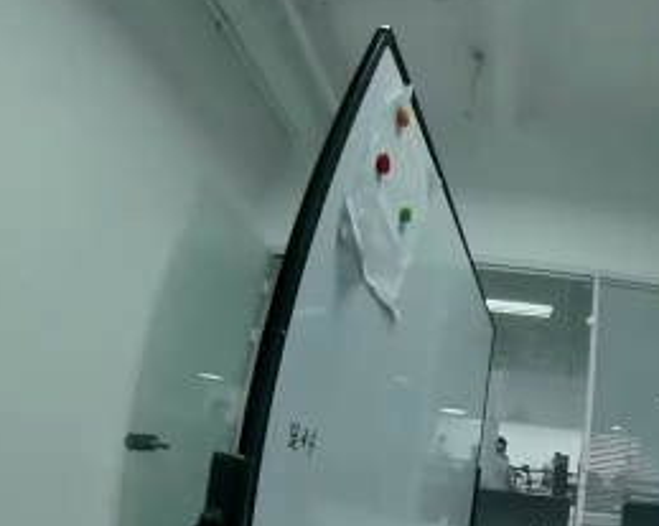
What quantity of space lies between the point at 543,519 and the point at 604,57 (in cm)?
297.7

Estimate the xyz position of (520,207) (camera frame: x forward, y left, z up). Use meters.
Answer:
(2.389, -1.192, 0.428)

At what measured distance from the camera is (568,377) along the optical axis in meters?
1.814

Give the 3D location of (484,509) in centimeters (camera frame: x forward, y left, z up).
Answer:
(170.1, -77.2, -134.7)

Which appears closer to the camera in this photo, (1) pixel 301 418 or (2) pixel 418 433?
(1) pixel 301 418

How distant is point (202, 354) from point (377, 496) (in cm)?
197.9

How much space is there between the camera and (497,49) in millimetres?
2431

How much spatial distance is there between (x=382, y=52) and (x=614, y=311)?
6.938 ft

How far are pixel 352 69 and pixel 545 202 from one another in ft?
5.422

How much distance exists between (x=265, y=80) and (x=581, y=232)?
2341mm

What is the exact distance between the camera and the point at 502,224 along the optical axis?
7.792ft

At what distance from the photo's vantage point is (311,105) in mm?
3164

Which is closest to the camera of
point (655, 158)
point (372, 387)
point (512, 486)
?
point (372, 387)

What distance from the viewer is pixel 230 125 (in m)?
2.692

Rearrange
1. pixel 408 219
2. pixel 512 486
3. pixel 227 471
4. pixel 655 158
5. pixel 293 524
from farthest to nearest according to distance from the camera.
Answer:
pixel 655 158 > pixel 512 486 > pixel 408 219 > pixel 293 524 > pixel 227 471

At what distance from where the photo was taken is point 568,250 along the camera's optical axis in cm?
211.7

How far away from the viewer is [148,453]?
74.13 inches

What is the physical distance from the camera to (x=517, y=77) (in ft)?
8.299

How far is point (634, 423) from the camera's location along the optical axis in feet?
5.008

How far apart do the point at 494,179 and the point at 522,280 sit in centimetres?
79.1

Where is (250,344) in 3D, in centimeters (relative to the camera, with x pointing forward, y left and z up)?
(267.3, 53.2, -51.3)

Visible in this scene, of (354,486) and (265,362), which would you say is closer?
(265,362)

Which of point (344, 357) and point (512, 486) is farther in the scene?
point (512, 486)
